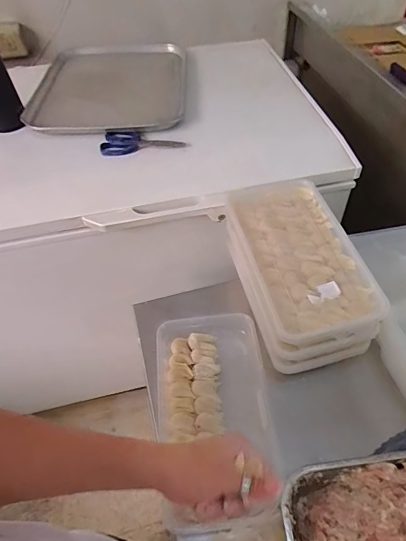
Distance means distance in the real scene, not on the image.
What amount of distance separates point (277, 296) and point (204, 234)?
11.95 inches

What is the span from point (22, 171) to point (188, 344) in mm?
564

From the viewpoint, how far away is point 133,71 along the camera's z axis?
113.8cm

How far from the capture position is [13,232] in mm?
766

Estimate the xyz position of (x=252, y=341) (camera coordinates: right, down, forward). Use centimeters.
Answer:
(9.0, 12.8, 67.2)

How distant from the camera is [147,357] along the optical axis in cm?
69.3

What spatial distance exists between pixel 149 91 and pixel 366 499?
3.836 feet

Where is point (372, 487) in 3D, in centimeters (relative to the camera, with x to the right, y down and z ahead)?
(22.9, 29.2, 48.6)

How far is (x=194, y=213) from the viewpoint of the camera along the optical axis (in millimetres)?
788

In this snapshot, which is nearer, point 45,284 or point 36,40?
point 45,284

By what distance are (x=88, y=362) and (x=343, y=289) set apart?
2.885 ft

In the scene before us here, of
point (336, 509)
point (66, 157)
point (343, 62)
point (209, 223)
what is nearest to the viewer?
point (336, 509)

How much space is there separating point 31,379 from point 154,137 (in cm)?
81.5

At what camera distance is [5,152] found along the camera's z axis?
36.12 inches

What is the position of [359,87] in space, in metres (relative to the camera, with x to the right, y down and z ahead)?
(0.475, -0.548, 1.155)

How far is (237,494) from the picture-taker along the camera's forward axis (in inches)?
14.72

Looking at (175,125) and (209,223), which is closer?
(209,223)

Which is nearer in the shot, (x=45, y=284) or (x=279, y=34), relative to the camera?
(x=45, y=284)

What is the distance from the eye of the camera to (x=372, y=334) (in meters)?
0.578

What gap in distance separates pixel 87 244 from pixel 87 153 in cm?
22.6

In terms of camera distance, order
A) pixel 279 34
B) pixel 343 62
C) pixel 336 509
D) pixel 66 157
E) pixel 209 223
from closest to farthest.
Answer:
pixel 336 509
pixel 209 223
pixel 66 157
pixel 343 62
pixel 279 34

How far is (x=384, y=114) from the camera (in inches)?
43.60

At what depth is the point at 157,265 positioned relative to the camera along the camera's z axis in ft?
2.950
